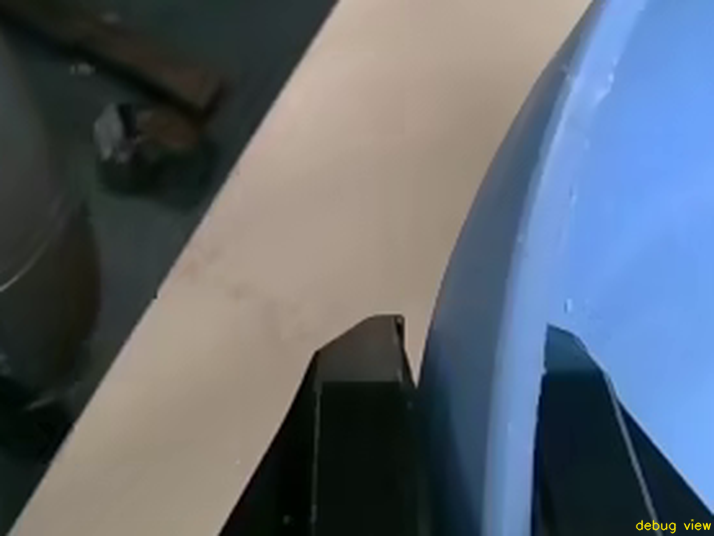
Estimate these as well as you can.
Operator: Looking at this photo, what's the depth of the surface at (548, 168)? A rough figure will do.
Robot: approx. 7 cm
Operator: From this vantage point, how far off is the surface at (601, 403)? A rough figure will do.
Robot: approx. 7 cm
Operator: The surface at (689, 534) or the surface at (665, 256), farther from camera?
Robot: the surface at (665, 256)
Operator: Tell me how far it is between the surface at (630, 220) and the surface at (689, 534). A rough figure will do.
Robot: approx. 7 cm
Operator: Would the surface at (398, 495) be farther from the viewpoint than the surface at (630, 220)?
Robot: no
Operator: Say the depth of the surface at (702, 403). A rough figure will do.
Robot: approx. 13 cm
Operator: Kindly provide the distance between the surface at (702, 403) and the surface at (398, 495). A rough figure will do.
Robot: approx. 8 cm
